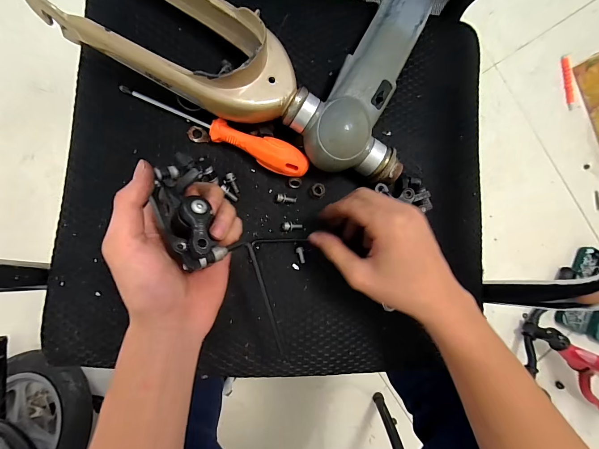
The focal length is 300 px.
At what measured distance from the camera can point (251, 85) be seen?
27.4 centimetres

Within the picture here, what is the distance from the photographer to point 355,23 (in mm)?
354

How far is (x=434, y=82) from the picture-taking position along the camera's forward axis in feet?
1.171

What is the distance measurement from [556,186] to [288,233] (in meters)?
0.984

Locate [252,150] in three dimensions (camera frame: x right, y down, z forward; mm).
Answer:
(-48, -76, 306)

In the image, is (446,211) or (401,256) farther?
(446,211)

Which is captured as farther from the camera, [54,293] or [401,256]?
[54,293]

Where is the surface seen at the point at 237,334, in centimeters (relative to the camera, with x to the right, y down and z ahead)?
(-6.5, 11.4, 31.0)

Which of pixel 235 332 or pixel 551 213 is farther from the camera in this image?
pixel 551 213

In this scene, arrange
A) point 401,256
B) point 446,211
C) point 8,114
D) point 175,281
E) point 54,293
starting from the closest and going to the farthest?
point 175,281 < point 401,256 < point 54,293 < point 446,211 < point 8,114

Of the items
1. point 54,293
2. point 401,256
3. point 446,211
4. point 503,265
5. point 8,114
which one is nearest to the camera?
point 401,256

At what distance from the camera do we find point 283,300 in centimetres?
31.8

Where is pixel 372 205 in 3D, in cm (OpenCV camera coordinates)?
(6.1, -1.6, 24.9)

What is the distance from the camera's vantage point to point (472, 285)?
353 millimetres

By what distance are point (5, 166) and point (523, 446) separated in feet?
3.317

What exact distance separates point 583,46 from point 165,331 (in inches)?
55.52

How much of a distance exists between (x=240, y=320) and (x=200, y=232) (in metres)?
0.142

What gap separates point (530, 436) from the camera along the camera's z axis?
0.236m

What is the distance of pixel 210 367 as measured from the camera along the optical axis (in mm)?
306

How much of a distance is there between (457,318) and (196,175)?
23.8 cm

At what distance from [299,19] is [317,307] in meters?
0.333

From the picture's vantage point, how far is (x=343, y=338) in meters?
0.325

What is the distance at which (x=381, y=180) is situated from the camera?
32.0cm
